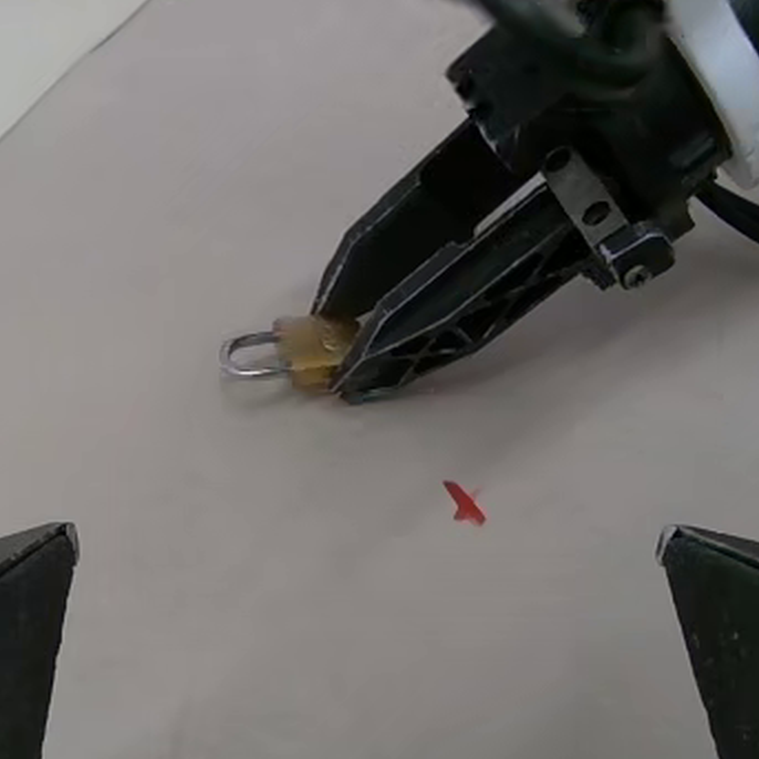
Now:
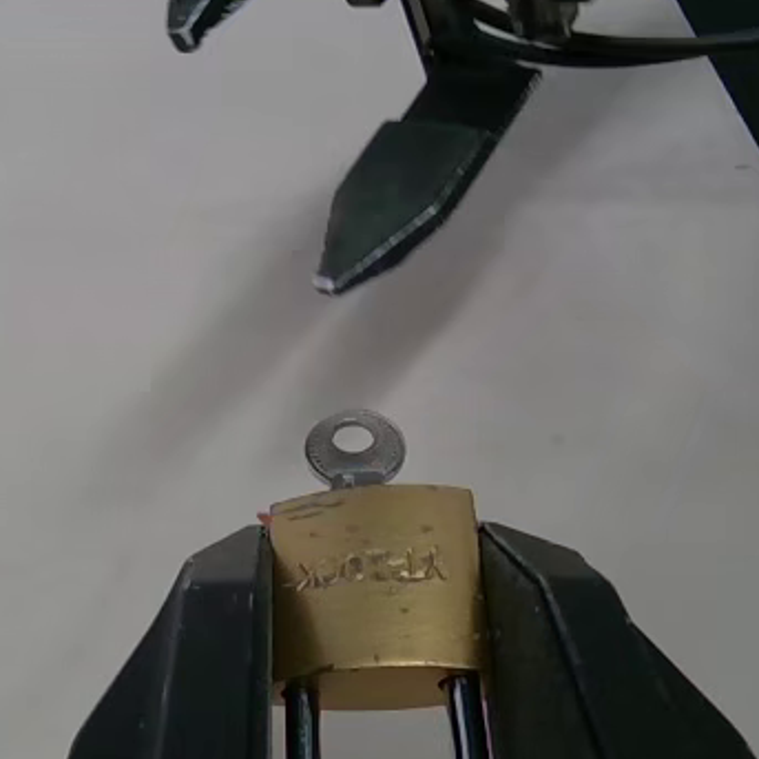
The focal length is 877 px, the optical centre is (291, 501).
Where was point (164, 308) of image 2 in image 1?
hidden
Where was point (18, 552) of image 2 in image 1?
[240, 500]
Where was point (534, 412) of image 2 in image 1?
out of view
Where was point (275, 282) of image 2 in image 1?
hidden
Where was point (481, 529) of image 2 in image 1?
on the gripper
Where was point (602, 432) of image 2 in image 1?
out of view
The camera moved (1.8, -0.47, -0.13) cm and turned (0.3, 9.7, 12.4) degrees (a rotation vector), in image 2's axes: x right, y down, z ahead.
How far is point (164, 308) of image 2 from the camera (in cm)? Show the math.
Match in image 1: hidden, so can't triangulate
Depth by eye ≈ 26.5 cm
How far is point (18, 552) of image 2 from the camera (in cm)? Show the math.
Match in image 1: (240, 500)
Lens distortion: small
With the camera's turn undone = (240, 500) rotated by (-0.3, -9.7, -12.4) degrees = (91, 532)
Disparity in x = 91 - 18 = 73 px
Pixels from centre = 91 - 291 = -200 px
Depth = (focal length * move right - pixels from centre * move ahead) / disparity = (877 * 1.8 - (-200) * (-0.13)) / 73 = (1578.6 - 26) / 73 = 1552.6 / 73 = 21.3 cm
